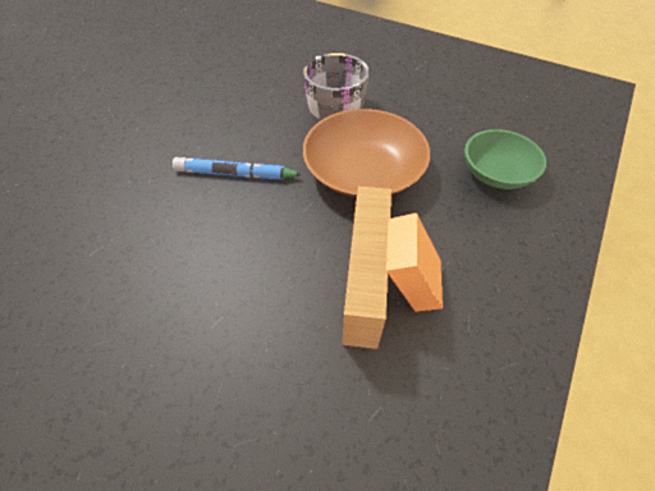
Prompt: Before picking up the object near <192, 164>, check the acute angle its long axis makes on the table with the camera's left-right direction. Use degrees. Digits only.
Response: 7

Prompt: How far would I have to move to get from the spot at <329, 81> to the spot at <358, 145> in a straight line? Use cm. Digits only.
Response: 11.8

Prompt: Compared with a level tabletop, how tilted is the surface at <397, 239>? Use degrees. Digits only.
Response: 28

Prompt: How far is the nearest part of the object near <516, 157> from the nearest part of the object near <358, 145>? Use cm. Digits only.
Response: 4.1

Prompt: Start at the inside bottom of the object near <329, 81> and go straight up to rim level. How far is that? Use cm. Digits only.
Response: 4.9

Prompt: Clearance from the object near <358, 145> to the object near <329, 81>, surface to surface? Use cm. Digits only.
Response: 1.1

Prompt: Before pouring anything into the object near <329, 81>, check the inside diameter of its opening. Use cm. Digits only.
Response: 7.3

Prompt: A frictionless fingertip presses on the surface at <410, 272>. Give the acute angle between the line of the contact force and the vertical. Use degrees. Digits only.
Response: 89

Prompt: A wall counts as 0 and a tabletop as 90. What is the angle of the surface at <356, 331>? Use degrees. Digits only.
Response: 0

